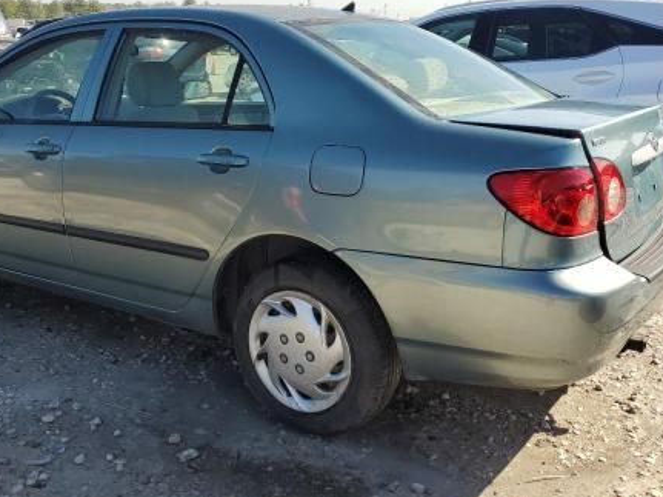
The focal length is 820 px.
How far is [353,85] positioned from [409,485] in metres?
1.43

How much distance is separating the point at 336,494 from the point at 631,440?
120 cm

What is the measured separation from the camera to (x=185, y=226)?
3264 mm

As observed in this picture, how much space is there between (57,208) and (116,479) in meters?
1.35

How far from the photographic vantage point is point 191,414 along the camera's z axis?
338 centimetres

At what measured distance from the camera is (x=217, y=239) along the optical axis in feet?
10.5

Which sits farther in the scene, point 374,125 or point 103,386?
point 103,386

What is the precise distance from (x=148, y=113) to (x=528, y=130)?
1.64 metres

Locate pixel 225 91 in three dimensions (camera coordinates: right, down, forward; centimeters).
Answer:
(-43, -63, 325)

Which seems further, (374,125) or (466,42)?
(466,42)

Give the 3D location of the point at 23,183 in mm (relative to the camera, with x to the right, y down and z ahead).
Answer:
(-1457, -304, 3786)

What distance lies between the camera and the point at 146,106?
11.5 ft

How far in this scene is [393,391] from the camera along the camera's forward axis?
10.1 ft

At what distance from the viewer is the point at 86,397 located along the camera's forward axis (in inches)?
137

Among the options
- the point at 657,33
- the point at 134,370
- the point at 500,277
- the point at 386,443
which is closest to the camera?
the point at 500,277

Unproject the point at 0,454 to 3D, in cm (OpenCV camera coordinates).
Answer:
(-123, 77, 303)

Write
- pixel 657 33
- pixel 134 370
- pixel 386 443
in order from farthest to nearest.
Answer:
pixel 657 33
pixel 134 370
pixel 386 443

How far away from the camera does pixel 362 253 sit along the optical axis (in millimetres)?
2834

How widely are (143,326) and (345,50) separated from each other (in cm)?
192

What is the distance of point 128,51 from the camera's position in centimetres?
358

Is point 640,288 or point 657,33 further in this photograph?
point 657,33

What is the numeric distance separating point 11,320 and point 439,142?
106 inches

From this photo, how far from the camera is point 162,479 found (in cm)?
292
